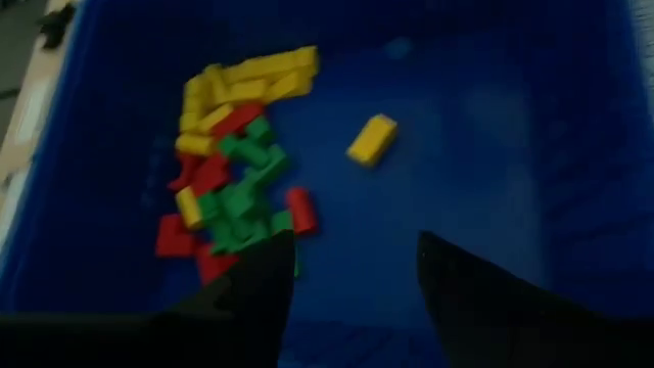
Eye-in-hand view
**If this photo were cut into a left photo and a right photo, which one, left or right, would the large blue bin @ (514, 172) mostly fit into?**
right

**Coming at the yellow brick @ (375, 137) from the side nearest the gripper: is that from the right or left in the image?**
left

